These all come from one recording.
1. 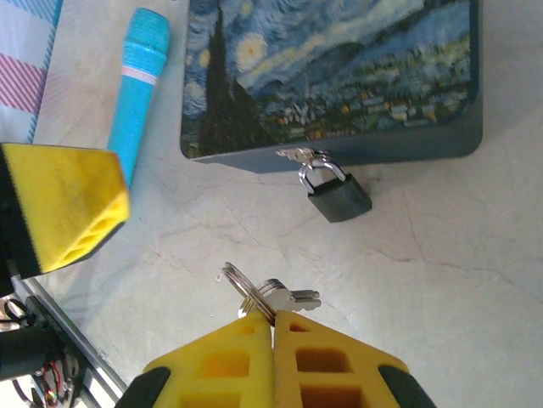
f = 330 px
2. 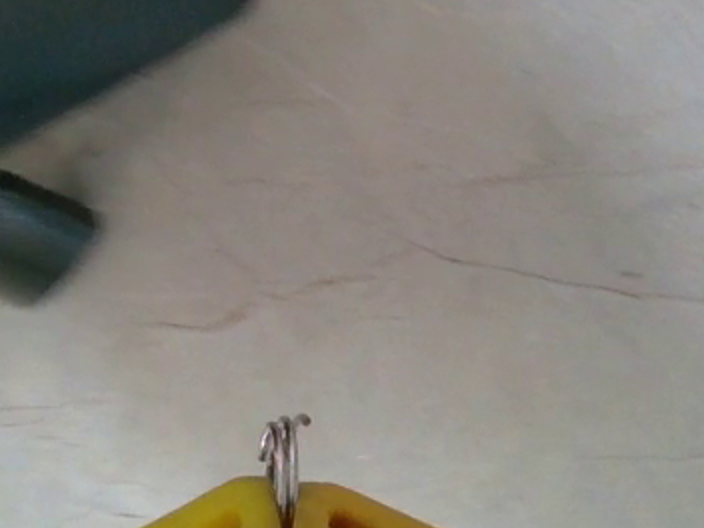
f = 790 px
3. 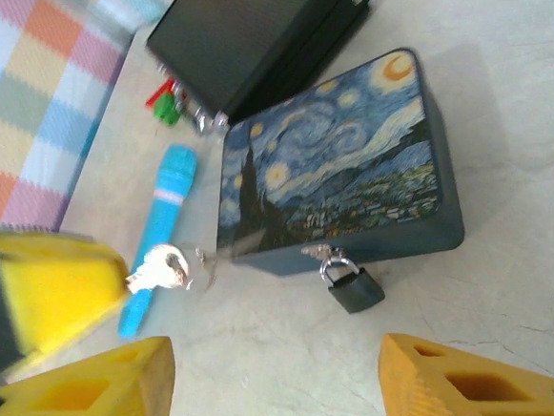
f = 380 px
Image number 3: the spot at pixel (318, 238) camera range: 0.245 metres
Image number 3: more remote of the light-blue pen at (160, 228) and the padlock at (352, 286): the light-blue pen
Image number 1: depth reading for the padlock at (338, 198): 0.207 metres
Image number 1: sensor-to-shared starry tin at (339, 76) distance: 0.158 metres
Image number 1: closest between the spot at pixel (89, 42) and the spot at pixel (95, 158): the spot at pixel (95, 158)
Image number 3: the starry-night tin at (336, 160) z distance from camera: 0.258 metres
